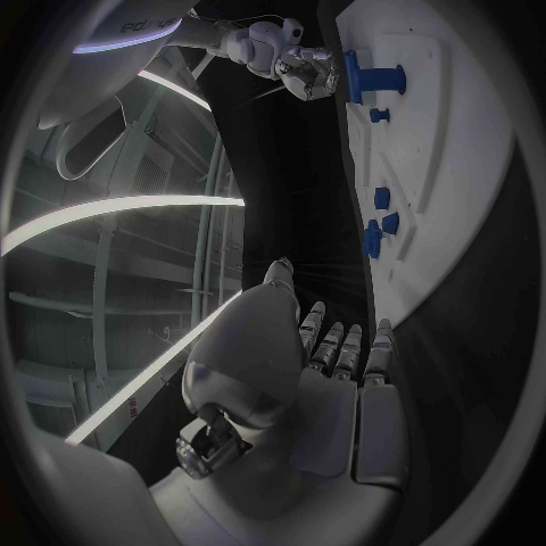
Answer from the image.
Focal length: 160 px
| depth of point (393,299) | 0.17m |
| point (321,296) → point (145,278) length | 2.26m |
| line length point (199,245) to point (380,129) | 2.41m |
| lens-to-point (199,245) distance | 2.16m |
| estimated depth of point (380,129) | 0.13m |
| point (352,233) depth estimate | 1.16m |
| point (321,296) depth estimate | 1.13m |
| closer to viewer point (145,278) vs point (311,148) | point (311,148) |
